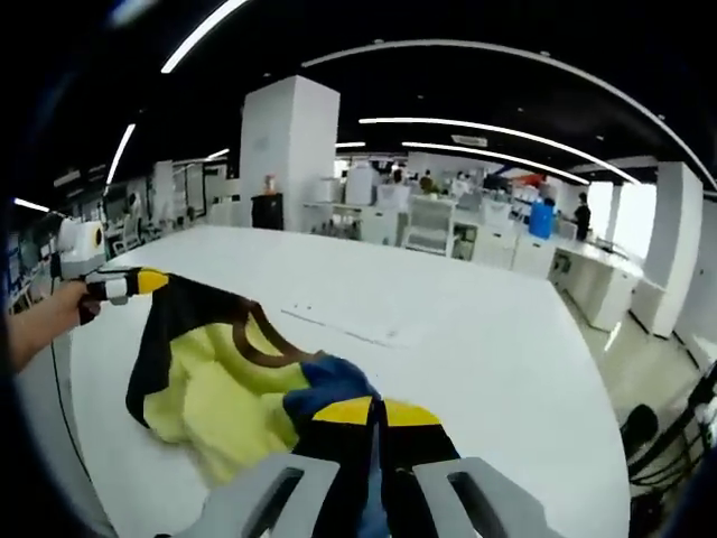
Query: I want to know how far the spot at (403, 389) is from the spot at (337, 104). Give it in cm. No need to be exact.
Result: approximately 392 cm
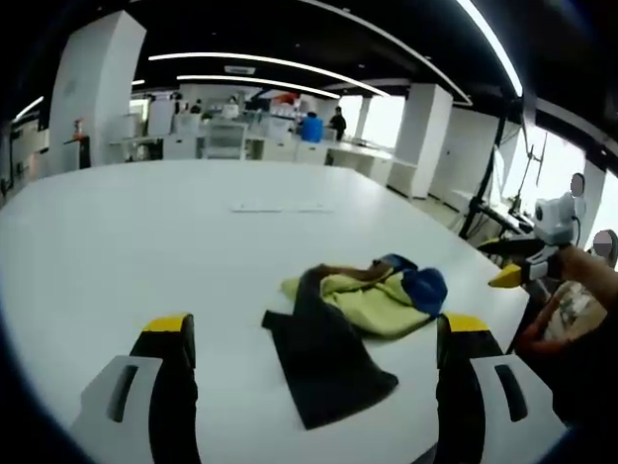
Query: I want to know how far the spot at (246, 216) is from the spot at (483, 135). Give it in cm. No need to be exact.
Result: approximately 486 cm
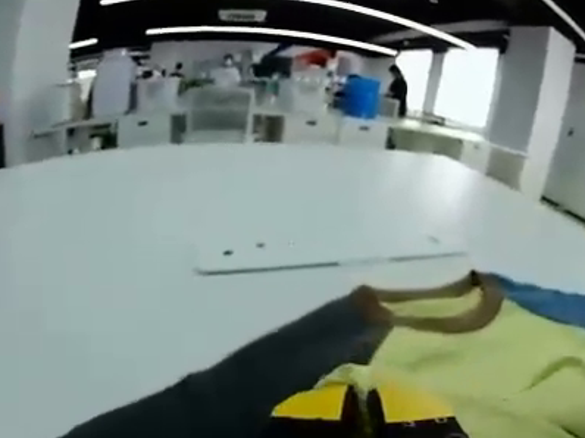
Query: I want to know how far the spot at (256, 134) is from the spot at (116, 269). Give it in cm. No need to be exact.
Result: approximately 204 cm
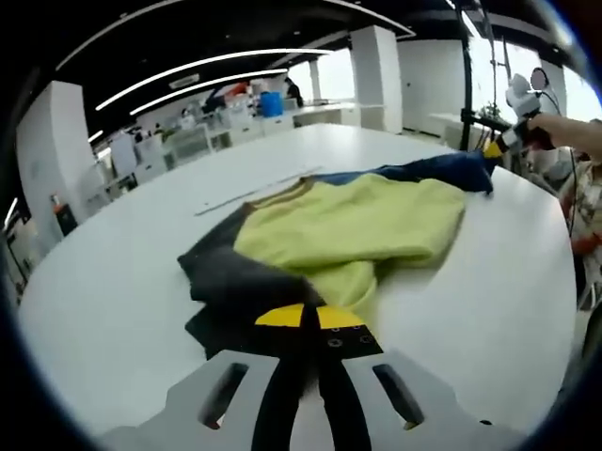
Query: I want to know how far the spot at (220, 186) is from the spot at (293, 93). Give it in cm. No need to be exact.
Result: approximately 419 cm
